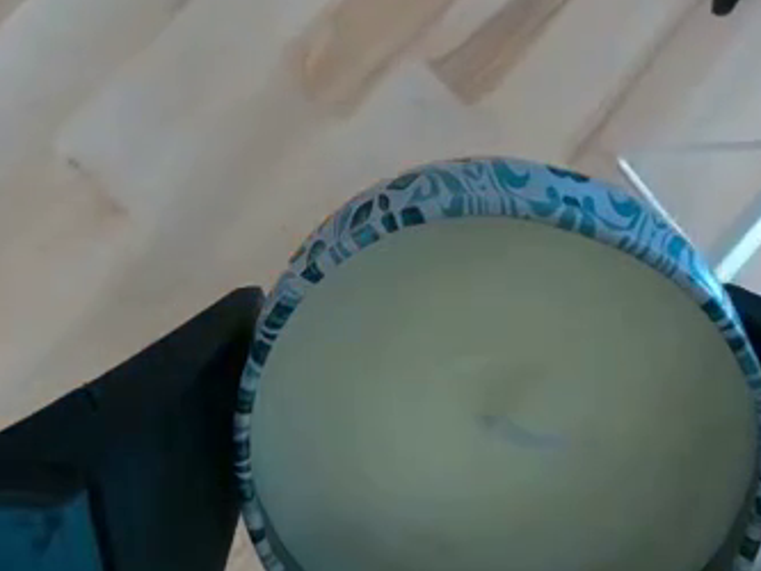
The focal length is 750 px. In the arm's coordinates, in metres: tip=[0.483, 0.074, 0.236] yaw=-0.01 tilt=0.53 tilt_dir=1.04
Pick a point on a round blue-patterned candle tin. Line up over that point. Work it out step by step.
Round blue-patterned candle tin: at (501, 400)
Spot straight below the gripper: (500, 331)
Offset right in the image: about -0.010 m
Offset up in the image: about -0.006 m
Image right, in the arm's axes = (cos(yaw), sin(yaw)) = (cos(-0.01), sin(-0.01)) = (1.000, -0.010)
Image up, in the arm's axes = (-sin(yaw), cos(yaw)) = (0.010, 1.000)
Move = offset right * image right + offset up * image up = -0.010 * (1.000, -0.010) + (-0.006) * (0.010, 1.000) = (-0.010, -0.006) m
New position = tip + move = (0.483, 0.074) + (-0.010, -0.006) = (0.473, 0.068) m
Length of the move = sqrt((-0.010)^2 + (-0.006)^2) = 0.012 m
Already lined up (within 0.02 m)? 0.012 < 0.02, so yes
